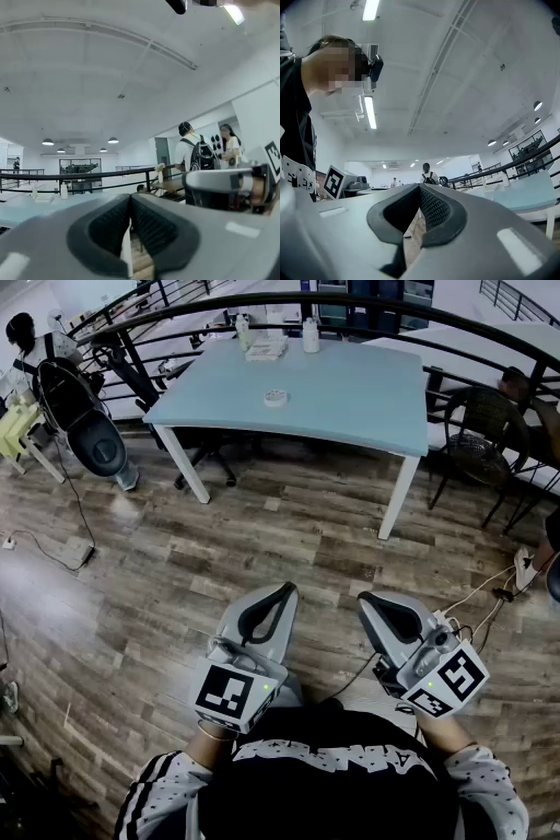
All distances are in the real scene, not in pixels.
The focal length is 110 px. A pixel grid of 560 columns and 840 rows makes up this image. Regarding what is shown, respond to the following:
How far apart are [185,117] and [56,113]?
532.1 centimetres

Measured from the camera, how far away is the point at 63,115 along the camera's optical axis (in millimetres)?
4400

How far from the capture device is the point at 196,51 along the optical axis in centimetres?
202.3

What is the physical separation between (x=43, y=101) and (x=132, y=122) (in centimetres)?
415.9

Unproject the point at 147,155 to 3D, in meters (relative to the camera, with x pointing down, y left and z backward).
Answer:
(0.750, -0.363, -5.361)

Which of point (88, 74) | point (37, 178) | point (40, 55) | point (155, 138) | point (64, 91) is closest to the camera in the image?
point (37, 178)

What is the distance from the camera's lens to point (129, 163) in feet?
20.348

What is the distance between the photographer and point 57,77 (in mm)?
2386

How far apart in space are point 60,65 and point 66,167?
5433 mm

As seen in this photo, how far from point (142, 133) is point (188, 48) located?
3630 mm

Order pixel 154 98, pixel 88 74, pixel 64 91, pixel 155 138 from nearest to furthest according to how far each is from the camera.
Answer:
1. pixel 88 74
2. pixel 64 91
3. pixel 154 98
4. pixel 155 138

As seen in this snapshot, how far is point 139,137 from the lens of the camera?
5145mm

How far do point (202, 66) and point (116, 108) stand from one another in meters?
3.613

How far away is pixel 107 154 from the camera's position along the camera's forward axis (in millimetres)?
6643

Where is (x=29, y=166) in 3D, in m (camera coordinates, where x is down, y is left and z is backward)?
(1.535, 6.365, -4.388)

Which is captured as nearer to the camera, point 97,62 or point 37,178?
point 37,178

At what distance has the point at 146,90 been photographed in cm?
378.3

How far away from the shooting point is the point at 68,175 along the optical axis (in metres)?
1.295

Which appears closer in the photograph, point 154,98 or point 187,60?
point 187,60

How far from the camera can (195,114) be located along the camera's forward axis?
2837 mm

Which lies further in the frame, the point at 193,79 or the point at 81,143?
the point at 81,143

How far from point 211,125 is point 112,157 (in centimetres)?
558.6

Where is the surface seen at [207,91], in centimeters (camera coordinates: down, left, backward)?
(-124.2, -175.3, -246.4)
